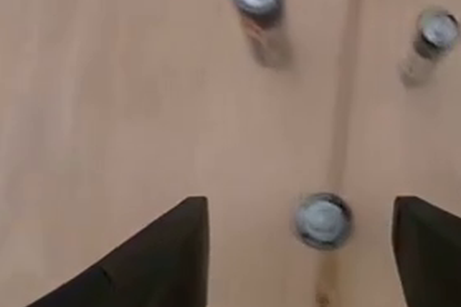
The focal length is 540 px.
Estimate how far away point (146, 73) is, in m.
0.19
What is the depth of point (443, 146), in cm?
17.3
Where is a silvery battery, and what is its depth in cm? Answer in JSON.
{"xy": [321, 217], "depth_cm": 12.8}
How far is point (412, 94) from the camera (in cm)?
17.6
